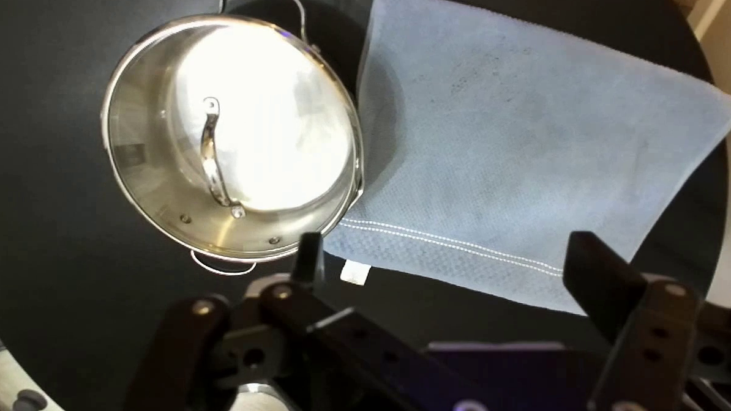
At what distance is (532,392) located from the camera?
0.085m

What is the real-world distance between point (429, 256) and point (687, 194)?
333mm

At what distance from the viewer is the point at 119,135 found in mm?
443

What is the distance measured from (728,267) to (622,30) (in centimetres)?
38.1

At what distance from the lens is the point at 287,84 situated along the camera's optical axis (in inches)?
20.02

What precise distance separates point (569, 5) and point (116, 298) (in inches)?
27.28

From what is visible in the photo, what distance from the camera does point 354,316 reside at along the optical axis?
99 mm

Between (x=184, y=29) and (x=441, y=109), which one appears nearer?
(x=184, y=29)

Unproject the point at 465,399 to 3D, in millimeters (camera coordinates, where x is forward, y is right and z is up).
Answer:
(72, 16, -31)

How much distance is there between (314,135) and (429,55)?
6.29 inches

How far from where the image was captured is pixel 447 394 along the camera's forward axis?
73 mm

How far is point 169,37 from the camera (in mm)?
415

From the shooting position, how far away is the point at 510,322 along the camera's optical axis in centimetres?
64.7

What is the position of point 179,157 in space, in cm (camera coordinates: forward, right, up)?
(54.3, -22.5, 5.8)

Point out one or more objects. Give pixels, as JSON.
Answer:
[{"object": "glass lid", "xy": [239, 134]}]

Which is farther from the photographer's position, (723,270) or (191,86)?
(723,270)

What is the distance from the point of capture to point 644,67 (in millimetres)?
503

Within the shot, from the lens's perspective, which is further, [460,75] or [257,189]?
[257,189]
